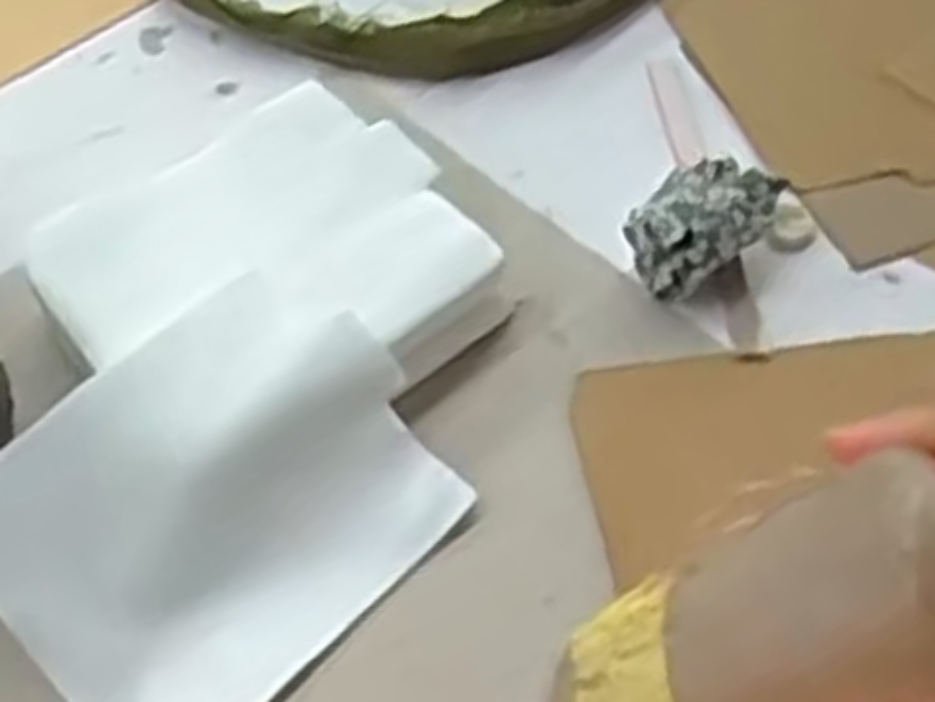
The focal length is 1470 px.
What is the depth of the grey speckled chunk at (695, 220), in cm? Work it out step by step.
Endpoints: (647, 290), (784, 179)
True size ≈ 6.1 cm
Apparent size = sqrt((784 - 647)^2 + (290 - 179)^2) = 176 px
Depth = focal length * true size / apparent size = 1470 * 6.1 / 176 = 50.9 cm
